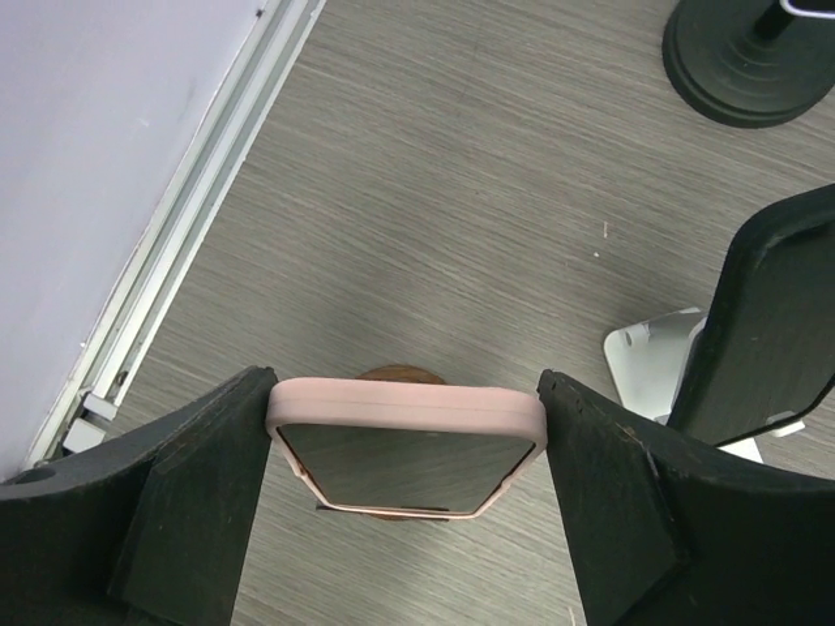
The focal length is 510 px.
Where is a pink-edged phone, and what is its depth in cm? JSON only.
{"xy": [379, 449], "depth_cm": 14.3}
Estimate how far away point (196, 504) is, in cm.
9.2
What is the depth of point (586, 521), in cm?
10.8
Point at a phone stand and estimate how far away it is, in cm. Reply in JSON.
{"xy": [749, 64], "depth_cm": 32.1}
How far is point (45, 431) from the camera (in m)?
0.371
